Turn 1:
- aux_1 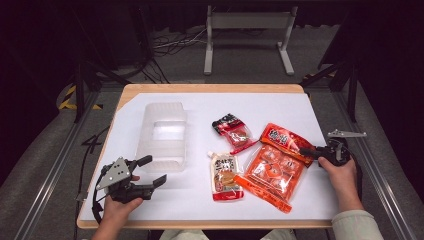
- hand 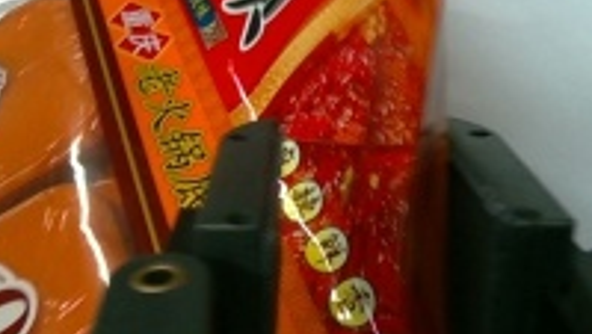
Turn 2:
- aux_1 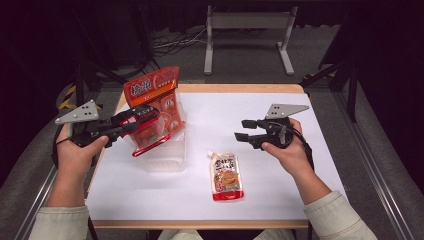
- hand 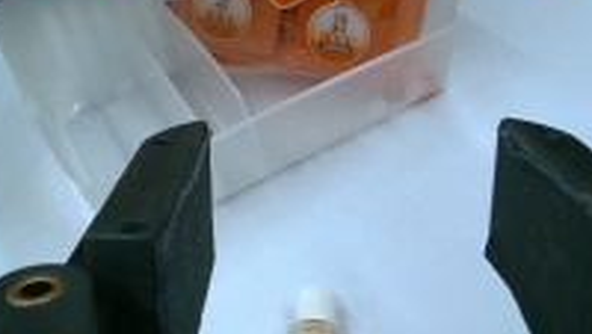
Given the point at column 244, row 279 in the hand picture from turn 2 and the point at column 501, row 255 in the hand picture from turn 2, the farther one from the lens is the point at column 244, row 279 in the hand picture from turn 2.
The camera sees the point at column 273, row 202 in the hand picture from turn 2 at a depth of 337 mm.
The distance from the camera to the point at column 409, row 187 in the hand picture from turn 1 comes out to 95 mm.
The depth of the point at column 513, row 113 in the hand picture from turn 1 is 135 mm.
